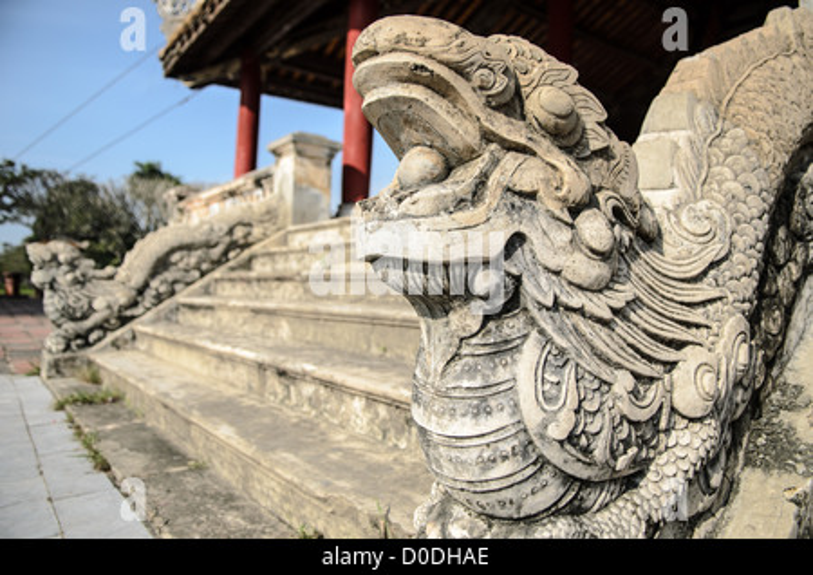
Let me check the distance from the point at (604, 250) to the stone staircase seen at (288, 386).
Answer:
Approx. 191 cm.
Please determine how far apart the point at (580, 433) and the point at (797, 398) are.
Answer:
Approx. 106 cm.
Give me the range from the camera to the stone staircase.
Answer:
Approx. 325 cm.
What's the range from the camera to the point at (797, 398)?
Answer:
Approx. 233 cm.
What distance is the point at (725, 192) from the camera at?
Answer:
Approx. 227 cm.
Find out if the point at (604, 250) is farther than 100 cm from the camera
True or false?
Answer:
True.
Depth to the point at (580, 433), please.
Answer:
Approx. 183 cm.
